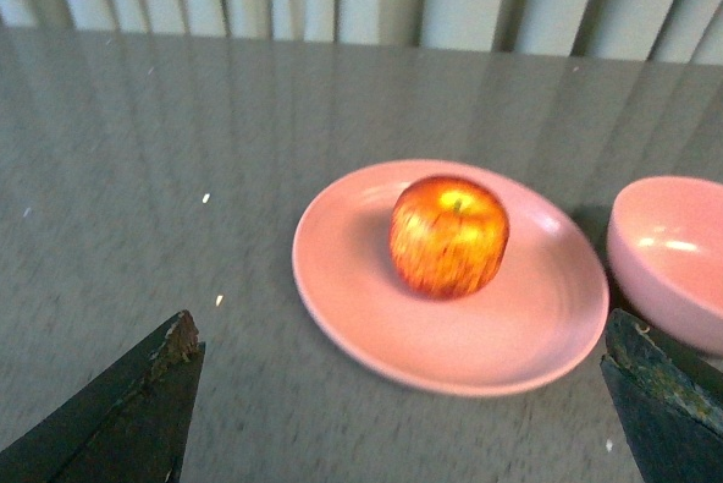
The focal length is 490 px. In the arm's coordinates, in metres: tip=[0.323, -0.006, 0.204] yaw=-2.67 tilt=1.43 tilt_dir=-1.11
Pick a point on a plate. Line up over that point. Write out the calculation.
Plate: at (349, 281)
Where the gripper would land: below the image
Offset right in the image: about 0.004 m
Offset up in the image: about 0.153 m
Image right, in the arm's axes = (cos(yaw), sin(yaw)) = (cos(-2.67), sin(-2.67)) = (-0.891, -0.454)
Image up, in the arm's axes = (-sin(yaw), cos(yaw)) = (0.454, -0.891)
Move = offset right * image right + offset up * image up = 0.004 * (-0.891, -0.454) + 0.153 * (0.454, -0.891) = (0.066, -0.138) m
Target = tip + move = (0.323, -0.006) + (0.066, -0.138) = (0.389, -0.144) m
Length of the move = sqrt(0.066^2 + (-0.138)^2) = 0.153 m
Lined up before moving (within 0.02 m)? 0.153 >= 0.02, so no
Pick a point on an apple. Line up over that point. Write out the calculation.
Apple: at (448, 236)
Where the gripper would land: below the image
Offset right in the image: about 0.052 m
Offset up in the image: about 0.133 m
Image right, in the arm's axes = (cos(yaw), sin(yaw)) = (cos(-2.67), sin(-2.67)) = (-0.891, -0.454)
Image up, in the arm's axes = (-sin(yaw), cos(yaw)) = (0.454, -0.891)
Move = offset right * image right + offset up * image up = 0.052 * (-0.891, -0.454) + 0.133 * (0.454, -0.891) = (0.014, -0.142) m
Target = tip + move = (0.323, -0.006) + (0.014, -0.142) = (0.337, -0.148) m
Length of the move = sqrt(0.014^2 + (-0.142)^2) = 0.143 m
Lined up before moving (within 0.02 m)? 0.143 >= 0.02, so no
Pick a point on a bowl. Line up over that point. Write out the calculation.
Bowl: at (679, 256)
Where the gripper would land: below the image
Offset right in the image: about 0.238 m
Offset up in the image: about 0.185 m
Image right, in the arm's axes = (cos(yaw), sin(yaw)) = (cos(-2.67), sin(-2.67)) = (-0.891, -0.454)
Image up, in the arm's axes = (-sin(yaw), cos(yaw)) = (0.454, -0.891)
Move = offset right * image right + offset up * image up = 0.238 * (-0.891, -0.454) + 0.185 * (0.454, -0.891) = (-0.128, -0.273) m
Target = tip + move = (0.323, -0.006) + (-0.128, -0.273) = (0.195, -0.279) m
Length of the move = sqrt((-0.128)^2 + (-0.273)^2) = 0.302 m
Lined up before moving (within 0.02 m)? 0.302 >= 0.02, so no
